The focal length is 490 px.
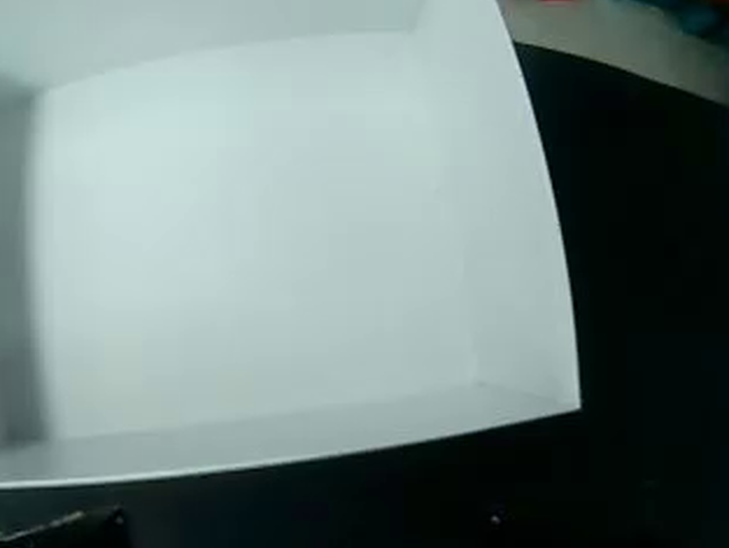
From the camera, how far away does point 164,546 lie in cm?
30.4

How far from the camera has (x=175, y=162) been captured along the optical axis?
1.110 feet

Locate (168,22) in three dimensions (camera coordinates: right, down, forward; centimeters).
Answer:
(-13.3, -18.8, 30.4)

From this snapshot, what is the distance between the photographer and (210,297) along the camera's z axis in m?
0.330

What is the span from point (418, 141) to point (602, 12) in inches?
11.79

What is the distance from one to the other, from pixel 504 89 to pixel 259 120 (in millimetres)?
183

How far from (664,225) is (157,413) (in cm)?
45.7

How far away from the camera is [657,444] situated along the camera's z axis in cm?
36.8

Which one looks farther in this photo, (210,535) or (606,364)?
(606,364)

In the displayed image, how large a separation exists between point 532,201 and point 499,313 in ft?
0.275

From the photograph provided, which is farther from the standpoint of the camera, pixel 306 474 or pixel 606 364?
pixel 606 364

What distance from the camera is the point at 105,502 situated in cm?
30.2

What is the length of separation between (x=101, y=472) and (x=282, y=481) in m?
0.146

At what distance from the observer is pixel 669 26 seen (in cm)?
45.3

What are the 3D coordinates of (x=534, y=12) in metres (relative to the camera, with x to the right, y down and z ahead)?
(0.173, -0.263, 0.421)

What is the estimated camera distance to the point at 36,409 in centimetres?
30.1

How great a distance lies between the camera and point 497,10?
0.782 feet

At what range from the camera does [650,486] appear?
362 mm

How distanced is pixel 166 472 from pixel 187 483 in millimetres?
128

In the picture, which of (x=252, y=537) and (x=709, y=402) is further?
(x=709, y=402)

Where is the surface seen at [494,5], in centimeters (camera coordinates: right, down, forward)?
(7.5, -15.0, 23.9)
